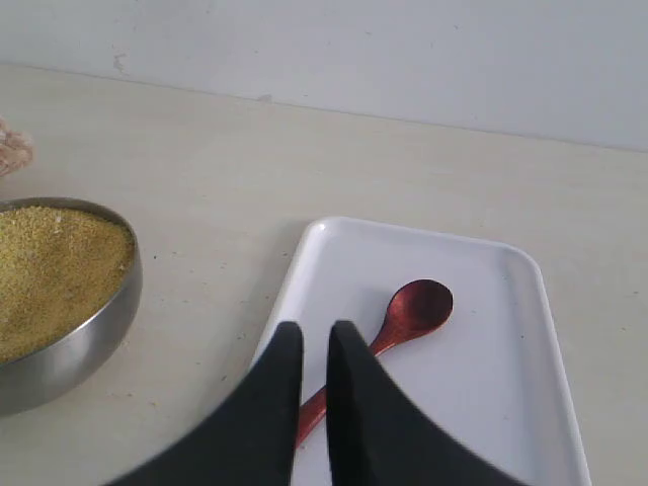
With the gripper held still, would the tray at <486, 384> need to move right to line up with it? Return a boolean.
False

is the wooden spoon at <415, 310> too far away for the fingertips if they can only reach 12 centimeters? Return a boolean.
True

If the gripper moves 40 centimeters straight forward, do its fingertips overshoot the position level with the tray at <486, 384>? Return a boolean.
True

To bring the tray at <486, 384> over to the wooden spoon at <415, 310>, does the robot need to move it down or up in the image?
up

